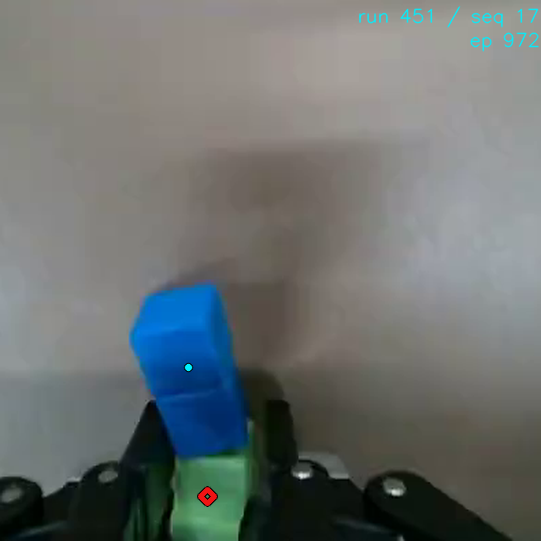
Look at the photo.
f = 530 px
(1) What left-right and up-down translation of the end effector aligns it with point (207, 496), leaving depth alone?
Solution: left 0.002 meters and down 0.004 meters
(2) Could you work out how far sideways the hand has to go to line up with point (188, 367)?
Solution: left 0.005 meters
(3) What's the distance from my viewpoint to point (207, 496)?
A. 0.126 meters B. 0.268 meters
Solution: A. 0.126 meters
